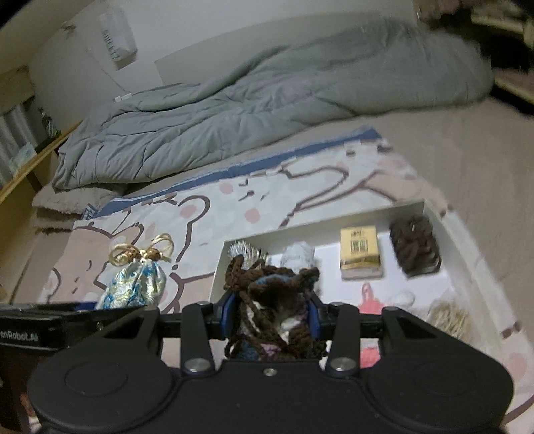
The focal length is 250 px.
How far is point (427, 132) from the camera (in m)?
0.55
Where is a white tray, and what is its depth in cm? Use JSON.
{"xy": [437, 217], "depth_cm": 28.4}
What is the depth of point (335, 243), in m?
0.37
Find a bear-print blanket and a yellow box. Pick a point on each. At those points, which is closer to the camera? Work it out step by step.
Bear-print blanket: pixel (200, 213), depth ~ 53.0 cm
Yellow box: pixel (360, 249), depth ~ 31.6 cm
Comparison: 31.6 < 53.0
Closer to the camera: yellow box
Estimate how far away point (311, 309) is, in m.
0.11
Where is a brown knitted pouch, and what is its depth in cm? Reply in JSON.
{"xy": [273, 300], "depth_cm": 11.9}
